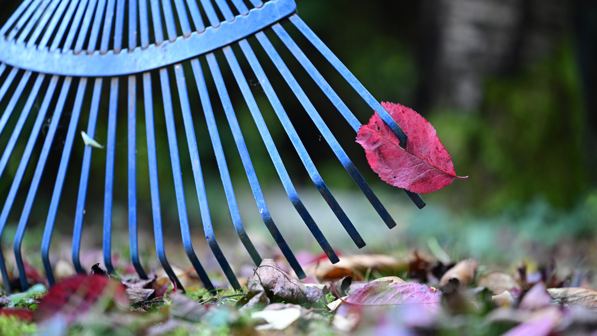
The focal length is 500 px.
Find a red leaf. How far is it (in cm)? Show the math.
Location: (409, 161)
Edge pixels: (369, 121), (447, 185)
Size in pixels = √((447 − 369)² + (185 − 121)²) = 101 px
Actual size ≈ 6.2 cm
Depth = focal length × actual size ÷ size in pixels = 500 × 6.2 ÷ 101 = 30.7 cm
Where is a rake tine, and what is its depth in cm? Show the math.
Location: (251, 168)
Edge pixels: (224, 48), (299, 277)
Size in pixels = √((299 − 224)² + (277 − 48)²) = 241 px
Actual size ≈ 16.6 cm
Depth = focal length × actual size ÷ size in pixels = 500 × 16.6 ÷ 241 = 34.4 cm
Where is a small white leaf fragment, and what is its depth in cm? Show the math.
Location: (277, 318)
Edge pixels: (251, 317), (299, 315)
Size in pixels = √((299 − 251)² + (317 − 315)²) = 48 px
Actual size ≈ 2.5 cm
Depth = focal length × actual size ÷ size in pixels = 500 × 2.5 ÷ 48 = 26.0 cm
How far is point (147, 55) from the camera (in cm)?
37.9
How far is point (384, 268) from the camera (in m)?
0.43
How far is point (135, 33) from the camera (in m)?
0.39
